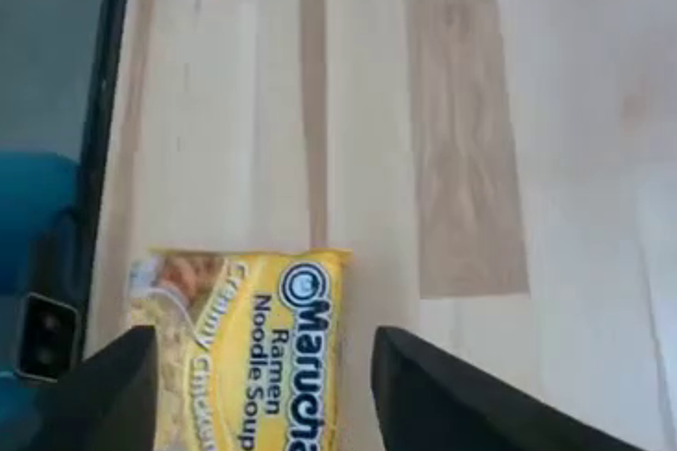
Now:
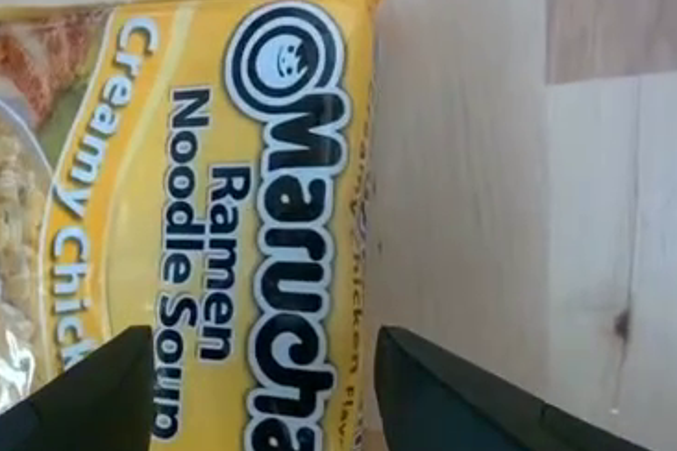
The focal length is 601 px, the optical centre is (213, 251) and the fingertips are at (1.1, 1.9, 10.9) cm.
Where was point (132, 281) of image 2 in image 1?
[232, 379]
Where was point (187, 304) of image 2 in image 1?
[259, 389]
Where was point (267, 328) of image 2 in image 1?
[296, 400]
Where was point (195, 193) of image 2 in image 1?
[264, 340]
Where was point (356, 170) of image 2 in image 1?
[335, 333]
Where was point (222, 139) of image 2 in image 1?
[277, 317]
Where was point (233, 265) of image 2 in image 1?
[281, 372]
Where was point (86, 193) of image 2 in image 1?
[210, 338]
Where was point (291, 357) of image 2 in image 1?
[306, 412]
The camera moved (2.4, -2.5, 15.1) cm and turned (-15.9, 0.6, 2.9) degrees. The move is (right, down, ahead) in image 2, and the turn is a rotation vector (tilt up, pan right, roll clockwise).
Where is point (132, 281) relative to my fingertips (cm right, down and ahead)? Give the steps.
In image 1: (232, 379)
Lens distortion: small
With the camera's turn undone = (232, 379) rotated by (15.9, -0.6, -2.9) degrees = (227, 209)
Shift in x = 227 - 132 = 95 px
Pixels from centre = 227 - 213 = 14 px
Depth = (focal length * move right - pixels from centre * move ahead) / shift = (601 * 2.4 - 14 * 15.1) / 95 = (1442.4 - 211.4) / 95 = 1231 / 95 = 13.0 cm
Right of the camera = (x - centre x) * depth / focal length = (132 - 213) * 13.0 / 601 = -1.8 cm
Down from the camera = (y - centre y) * depth / focal length = (281 - 251) * 13.0 / 601 = 0.6 cm
From the fingertips = (right, down, depth) - fingertips = (-1.8, 0.6, 13.0) - (1.1, 1.9, 10.9) = (-2.9, -1.3, 2.1) cm
Between the fingers? no
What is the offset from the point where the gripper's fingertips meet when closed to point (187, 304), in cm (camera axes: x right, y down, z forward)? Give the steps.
In image 1: (259, 389)
Lens distortion: small
With the camera's turn undone = (259, 389) rotated by (15.9, -0.6, -2.9) degrees = (254, 218)
Shift in y = 218 - 304 = -86 px
Pixels from centre = 218 - 251 = -33 px
Depth = (focal length * move down - pixels from centre * move ahead) / shift = (601 * (-2.5) - (-33) * 15.1) / (-86) = (-1502.5 - (-498.3)) / (-86) = -1004.2 / (-86) = 11.7 cm
Right of the camera = (x - centre x) * depth / focal length = (187 - 213) * 11.7 / 601 = -0.5 cm
Down from the camera = (y - centre y) * depth / focal length = (304 - 251) * 11.7 / 601 = 1.0 cm
From the fingertips = (right, down, depth) - fingertips = (-0.5, 1.0, 11.7) - (1.1, 1.9, 10.9) = (-1.6, -0.9, 0.8) cm
Between the fingers? maybe
